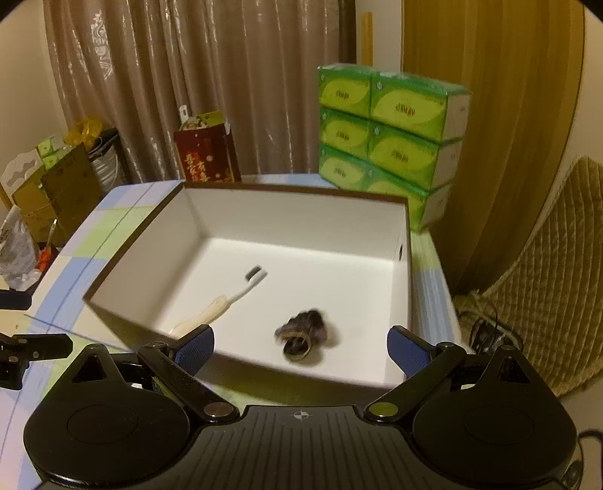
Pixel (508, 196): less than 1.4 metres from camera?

Yes.

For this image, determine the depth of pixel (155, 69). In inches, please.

Seen from the camera, pixel (155, 69) lies at a depth of 44.1 inches.

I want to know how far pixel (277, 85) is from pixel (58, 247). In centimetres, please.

The Euclidean distance from pixel (277, 85) to pixel (58, 247) measures 140.7 centimetres.

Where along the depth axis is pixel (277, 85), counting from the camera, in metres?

In camera coordinates, pixel (277, 85) has a depth of 1.292 metres.

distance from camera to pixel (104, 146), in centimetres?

The camera is separated from pixel (104, 146) by 126.7 centimetres.

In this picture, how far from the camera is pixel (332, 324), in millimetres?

The distance between the lens and pixel (332, 324) is 383 millimetres.

